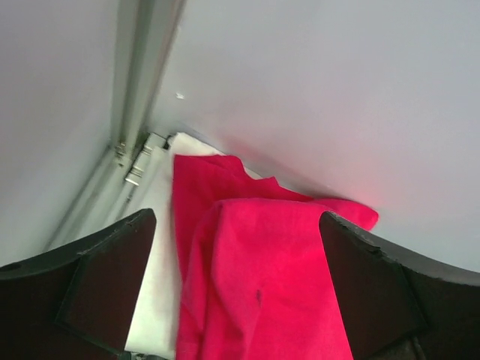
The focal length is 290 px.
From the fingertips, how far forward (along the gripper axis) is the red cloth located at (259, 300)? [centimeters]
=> 1.5 centimeters
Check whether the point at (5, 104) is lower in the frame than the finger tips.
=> no
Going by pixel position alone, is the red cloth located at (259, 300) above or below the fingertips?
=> below
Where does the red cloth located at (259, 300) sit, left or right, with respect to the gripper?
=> right
